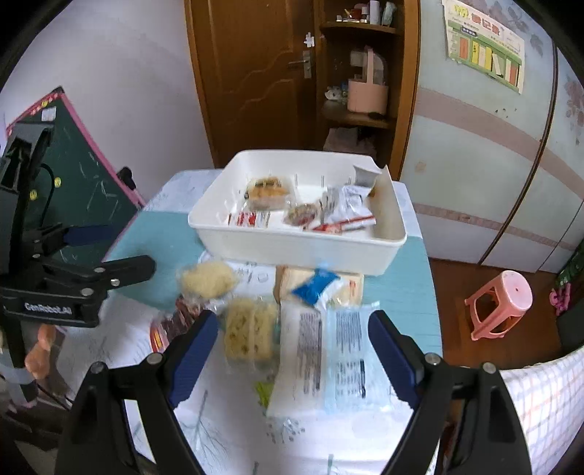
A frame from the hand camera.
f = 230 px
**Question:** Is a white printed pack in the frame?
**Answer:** yes

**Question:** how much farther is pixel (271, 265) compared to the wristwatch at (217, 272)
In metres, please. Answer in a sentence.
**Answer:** I don't see the wristwatch anywhere in the frame.

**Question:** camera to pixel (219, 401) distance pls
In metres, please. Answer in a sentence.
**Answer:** The camera is 0.216 meters from pixel (219, 401).

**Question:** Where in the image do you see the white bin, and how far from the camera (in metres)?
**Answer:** (303, 250), 0.299 meters

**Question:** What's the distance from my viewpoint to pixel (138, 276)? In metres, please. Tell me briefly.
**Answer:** Roughly 0.125 meters from the viewpoint.

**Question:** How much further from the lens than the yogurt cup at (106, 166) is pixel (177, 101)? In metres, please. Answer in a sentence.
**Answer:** I can't tell, because I don't see any yogurt cup.

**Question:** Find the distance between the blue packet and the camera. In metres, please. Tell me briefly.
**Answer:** Maybe 0.270 meters.

